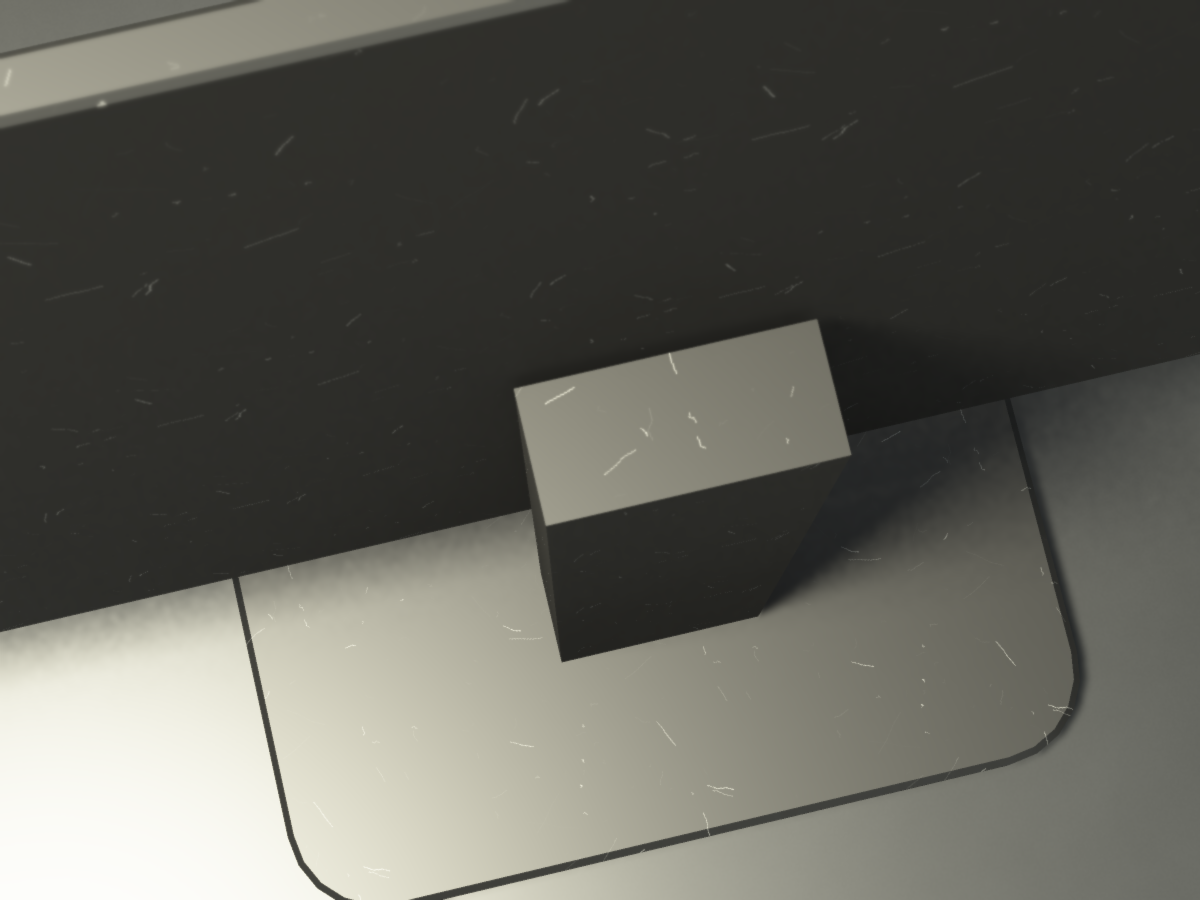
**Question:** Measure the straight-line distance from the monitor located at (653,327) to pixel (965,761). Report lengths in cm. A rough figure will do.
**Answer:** About 31 cm

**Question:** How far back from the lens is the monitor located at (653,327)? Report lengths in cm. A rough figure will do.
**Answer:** About 47 cm

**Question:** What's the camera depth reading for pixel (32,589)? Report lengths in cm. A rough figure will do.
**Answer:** About 59 cm

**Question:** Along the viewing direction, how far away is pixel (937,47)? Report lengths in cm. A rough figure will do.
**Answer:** About 34 cm

